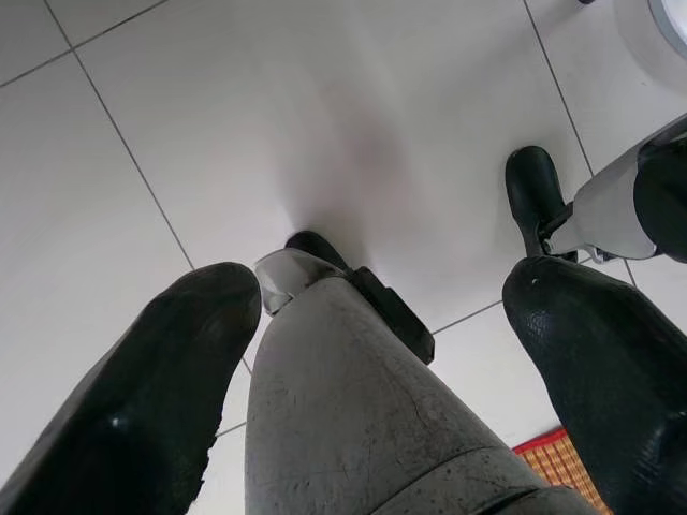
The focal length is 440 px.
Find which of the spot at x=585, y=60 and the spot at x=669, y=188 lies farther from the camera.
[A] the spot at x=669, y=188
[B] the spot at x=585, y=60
B
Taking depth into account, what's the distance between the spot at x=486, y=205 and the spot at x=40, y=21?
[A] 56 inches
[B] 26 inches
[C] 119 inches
B
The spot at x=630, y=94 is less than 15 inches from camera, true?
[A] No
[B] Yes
A
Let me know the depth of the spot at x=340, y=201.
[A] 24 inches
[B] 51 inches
A
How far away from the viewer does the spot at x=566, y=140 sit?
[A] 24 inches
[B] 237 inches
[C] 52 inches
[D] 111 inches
A
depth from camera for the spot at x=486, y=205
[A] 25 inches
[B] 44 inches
A
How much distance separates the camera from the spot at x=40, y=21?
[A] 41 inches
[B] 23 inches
B
